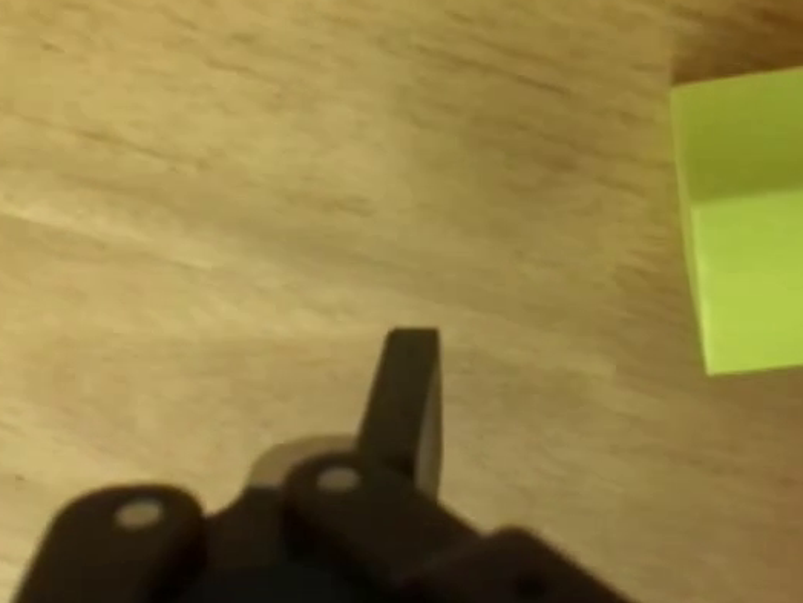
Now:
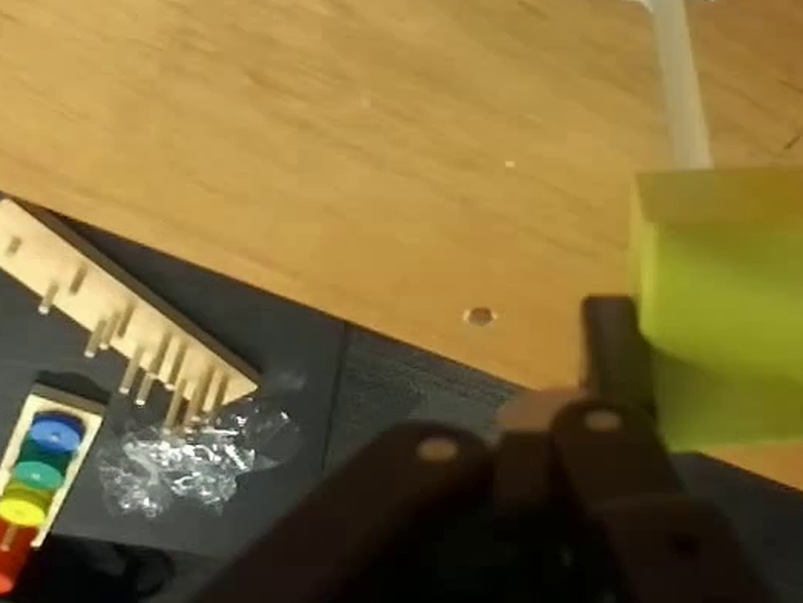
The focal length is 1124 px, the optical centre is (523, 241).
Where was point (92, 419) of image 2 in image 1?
out of view
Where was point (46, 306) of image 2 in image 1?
out of view
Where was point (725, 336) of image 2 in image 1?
moved
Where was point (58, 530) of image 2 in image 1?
out of view
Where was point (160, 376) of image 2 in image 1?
out of view
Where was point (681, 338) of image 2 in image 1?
moved
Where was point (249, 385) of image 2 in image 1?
out of view
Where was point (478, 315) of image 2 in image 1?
out of view
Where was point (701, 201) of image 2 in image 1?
moved
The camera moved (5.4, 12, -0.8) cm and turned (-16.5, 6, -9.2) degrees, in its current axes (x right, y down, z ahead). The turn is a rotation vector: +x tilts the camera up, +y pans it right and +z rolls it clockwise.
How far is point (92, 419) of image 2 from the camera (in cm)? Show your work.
Same point in image 1: out of view, so can't triangulate
Depth by eye ≈ 81.1 cm
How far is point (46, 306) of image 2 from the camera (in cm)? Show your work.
Same point in image 1: out of view, so can't triangulate
Depth by eye ≈ 71.7 cm
